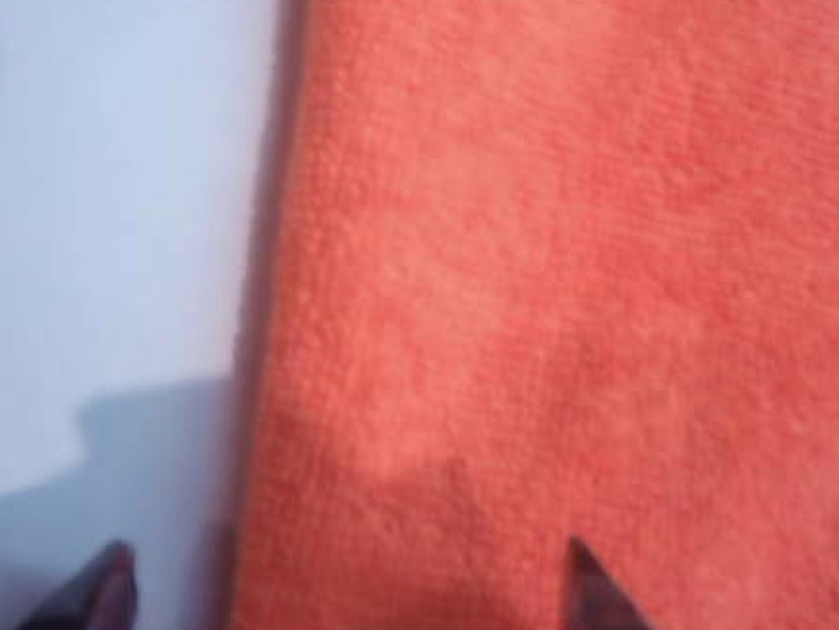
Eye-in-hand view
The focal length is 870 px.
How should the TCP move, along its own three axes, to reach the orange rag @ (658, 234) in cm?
4.3 to the right / 1.4 up / 5.1 forward
